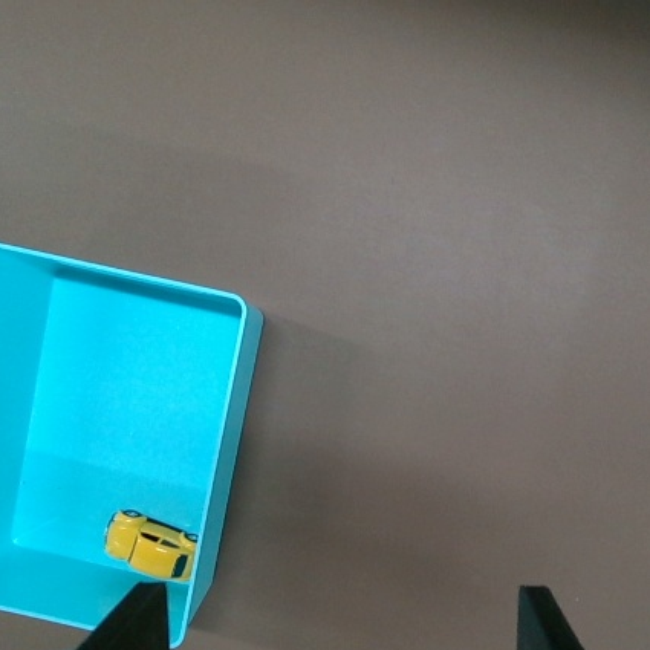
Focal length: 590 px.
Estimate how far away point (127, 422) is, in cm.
61.9
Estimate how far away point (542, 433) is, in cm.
60.5
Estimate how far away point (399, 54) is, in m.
0.58
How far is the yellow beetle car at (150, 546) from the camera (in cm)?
56.8
